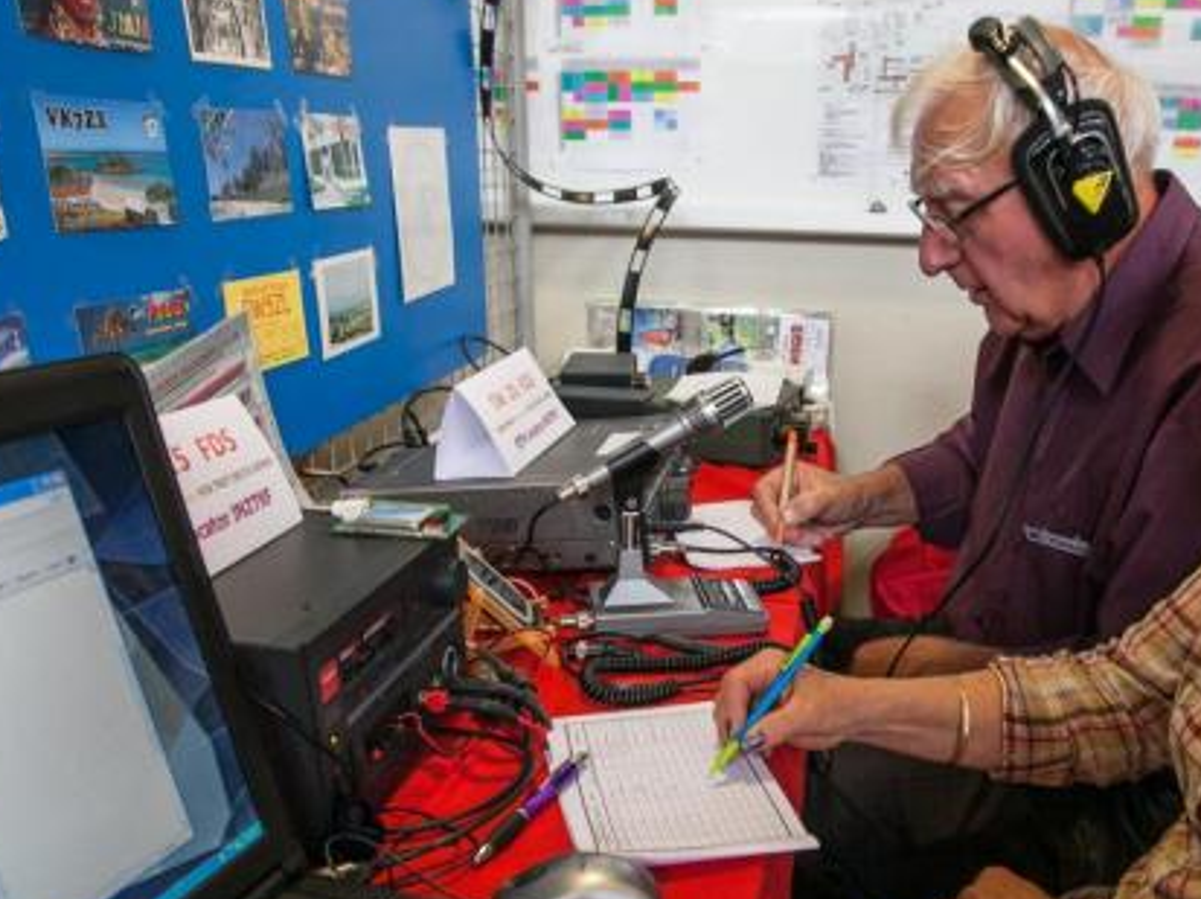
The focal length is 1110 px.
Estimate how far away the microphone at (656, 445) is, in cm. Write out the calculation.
Edge pixels: (556, 497), (749, 387)
Real size across the line of sight ≈ 27.7 cm
Size in the image = sqrt((749 - 556)^2 + (497 - 387)^2) = 222 px
Distance from the camera = focal length * real size / size in the image = 1110 * 27.7 / 222 = 138.5 cm
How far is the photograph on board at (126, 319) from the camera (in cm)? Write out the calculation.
Edge pixels: (79, 339), (192, 316)
Real size across the line of sight ≈ 10.4 cm
Size in the image = sqrt((192 - 79)^2 + (339 - 316)^2) = 115 px
Distance from the camera = focal length * real size / size in the image = 1110 * 10.4 / 115 = 100.4 cm
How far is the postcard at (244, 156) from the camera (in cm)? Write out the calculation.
Edge pixels: (242, 106), (242, 220)
Real size across the line of sight ≈ 11.6 cm
Size in the image = 220 - 106 = 114 px
Distance from the camera = focal length * real size / size in the image = 1110 * 11.6 / 114 = 112.9 cm
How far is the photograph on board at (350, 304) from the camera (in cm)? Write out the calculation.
Edge pixels: (341, 253), (353, 350)
Real size across the line of sight ≈ 12.2 cm
Size in the image = sqrt((353 - 341)^2 + (350 - 253)^2) = 98 px
Distance from the camera = focal length * real size / size in the image = 1110 * 12.2 / 98 = 138.2 cm
